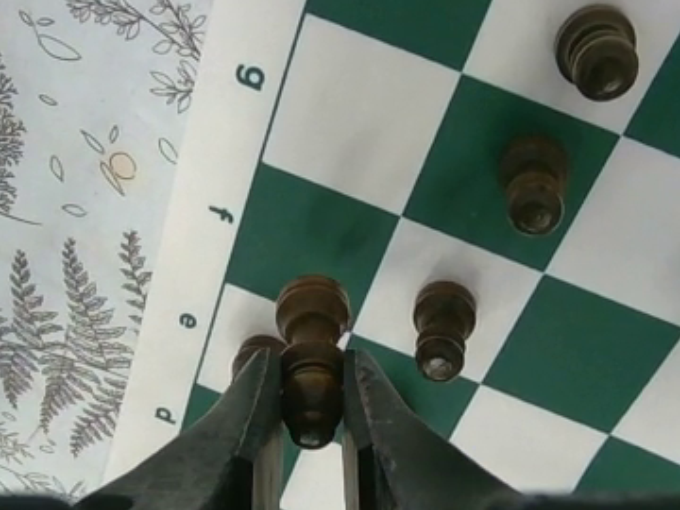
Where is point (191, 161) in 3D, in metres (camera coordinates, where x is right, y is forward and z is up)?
(-0.037, 0.184, 0.023)

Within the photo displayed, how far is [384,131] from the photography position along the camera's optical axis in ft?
0.562

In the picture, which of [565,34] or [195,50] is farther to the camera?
[195,50]

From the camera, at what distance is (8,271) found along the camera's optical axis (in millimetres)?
214

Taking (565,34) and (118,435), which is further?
(118,435)

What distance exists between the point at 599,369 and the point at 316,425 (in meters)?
0.086

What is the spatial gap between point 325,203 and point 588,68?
0.072 meters

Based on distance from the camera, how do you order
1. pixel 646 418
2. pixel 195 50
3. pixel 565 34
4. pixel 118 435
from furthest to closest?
1. pixel 118 435
2. pixel 646 418
3. pixel 195 50
4. pixel 565 34

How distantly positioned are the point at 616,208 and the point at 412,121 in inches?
1.98

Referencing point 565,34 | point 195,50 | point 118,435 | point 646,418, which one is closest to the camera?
point 565,34

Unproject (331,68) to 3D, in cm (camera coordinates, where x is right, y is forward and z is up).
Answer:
(-0.2, 16.7, 4.2)

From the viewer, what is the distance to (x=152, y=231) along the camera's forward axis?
0.648 feet

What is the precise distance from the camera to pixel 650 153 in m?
0.162

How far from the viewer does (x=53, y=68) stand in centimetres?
18.1

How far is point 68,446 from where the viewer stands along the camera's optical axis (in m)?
0.244

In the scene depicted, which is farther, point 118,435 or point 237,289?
point 118,435

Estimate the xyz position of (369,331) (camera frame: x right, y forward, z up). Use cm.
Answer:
(0.8, 19.7, -2.0)

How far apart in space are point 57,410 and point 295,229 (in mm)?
110

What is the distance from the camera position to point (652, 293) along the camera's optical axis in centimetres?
17.7

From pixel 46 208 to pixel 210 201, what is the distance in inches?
1.94

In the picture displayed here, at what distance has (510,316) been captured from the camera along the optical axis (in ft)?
0.614

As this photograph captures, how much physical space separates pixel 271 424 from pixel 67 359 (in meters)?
0.135

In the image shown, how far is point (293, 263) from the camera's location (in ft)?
0.630
